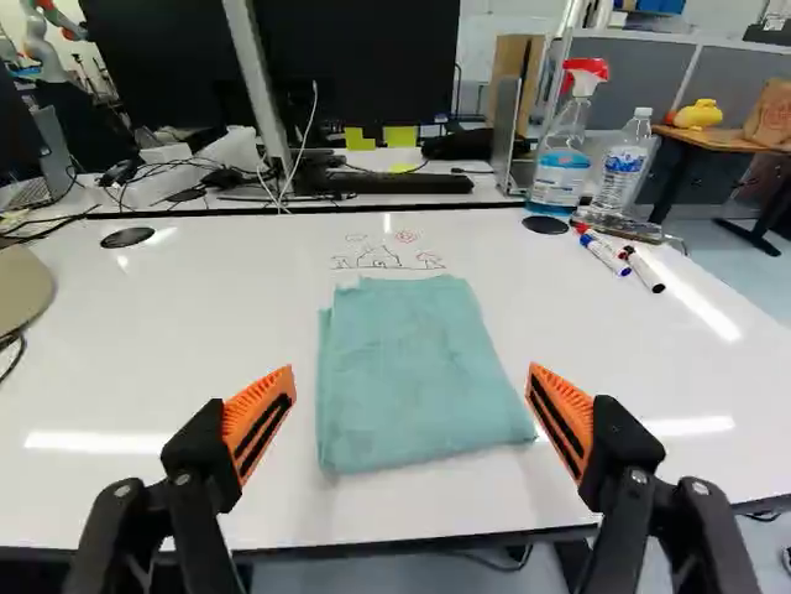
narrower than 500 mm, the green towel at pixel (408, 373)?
yes
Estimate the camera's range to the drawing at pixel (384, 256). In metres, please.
0.508 m
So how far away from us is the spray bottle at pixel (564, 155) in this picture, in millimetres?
576 mm
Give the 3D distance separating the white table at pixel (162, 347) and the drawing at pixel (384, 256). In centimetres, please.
32.7 cm
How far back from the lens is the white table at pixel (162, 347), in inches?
13.2 in
